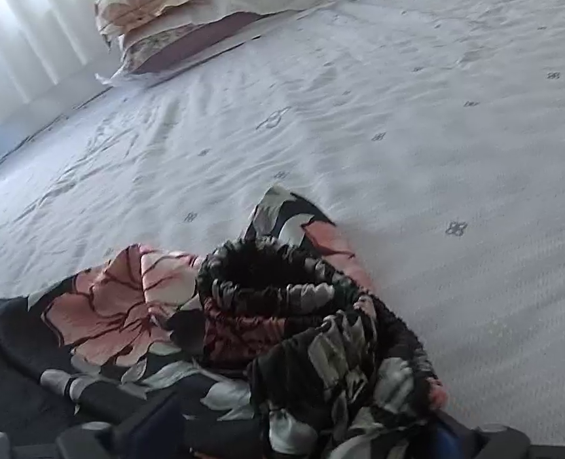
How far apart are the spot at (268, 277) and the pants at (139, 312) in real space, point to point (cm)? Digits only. 11.8
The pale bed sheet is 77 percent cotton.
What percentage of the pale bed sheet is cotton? The pale bed sheet is 77 percent cotton.
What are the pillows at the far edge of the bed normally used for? Pillows are normally used to support the head while resting or sleeping.
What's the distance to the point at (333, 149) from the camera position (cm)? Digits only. 39.5
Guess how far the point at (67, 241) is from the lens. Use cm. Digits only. 49.5
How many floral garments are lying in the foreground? There is one floral garment in the foreground.
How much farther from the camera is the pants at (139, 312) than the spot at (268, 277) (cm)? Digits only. 8.4
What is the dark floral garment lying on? The dark floral garment is lying on a bed covered with a pale sheet.
